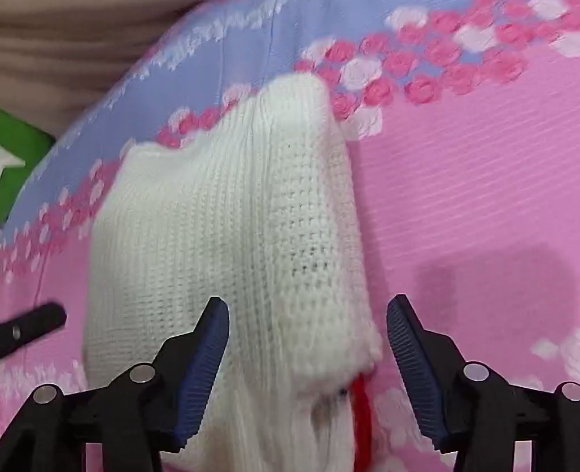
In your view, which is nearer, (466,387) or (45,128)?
(466,387)

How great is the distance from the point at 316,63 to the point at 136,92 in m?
0.32

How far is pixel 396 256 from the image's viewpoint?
0.20 meters

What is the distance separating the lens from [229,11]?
43.5cm

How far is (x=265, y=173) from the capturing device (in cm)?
18.1

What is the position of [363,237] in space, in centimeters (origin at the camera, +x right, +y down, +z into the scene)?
(4.7, 0.1, 21.9)

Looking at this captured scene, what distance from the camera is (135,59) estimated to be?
59.6cm

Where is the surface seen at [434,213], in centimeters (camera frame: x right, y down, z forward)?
(8.8, -1.3, 20.1)

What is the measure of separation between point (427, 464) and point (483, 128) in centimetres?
21.2

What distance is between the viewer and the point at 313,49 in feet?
1.02

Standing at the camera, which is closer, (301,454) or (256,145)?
(301,454)

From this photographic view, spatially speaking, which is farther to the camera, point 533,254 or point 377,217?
point 377,217

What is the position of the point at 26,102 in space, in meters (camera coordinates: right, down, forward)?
(-0.637, -0.304, 0.610)

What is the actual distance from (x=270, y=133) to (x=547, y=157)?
0.573 feet

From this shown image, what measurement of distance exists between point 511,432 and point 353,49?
1.029ft

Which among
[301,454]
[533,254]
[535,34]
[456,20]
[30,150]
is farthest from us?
[30,150]

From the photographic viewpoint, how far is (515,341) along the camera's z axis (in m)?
0.15

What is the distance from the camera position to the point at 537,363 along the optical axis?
0.14m

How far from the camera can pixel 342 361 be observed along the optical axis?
140 mm

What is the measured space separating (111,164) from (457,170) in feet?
1.48

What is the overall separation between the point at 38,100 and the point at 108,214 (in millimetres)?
654

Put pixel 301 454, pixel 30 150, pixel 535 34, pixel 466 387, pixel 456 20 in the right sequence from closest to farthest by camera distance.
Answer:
pixel 466 387, pixel 301 454, pixel 535 34, pixel 456 20, pixel 30 150

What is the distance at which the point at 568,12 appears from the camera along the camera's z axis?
182mm
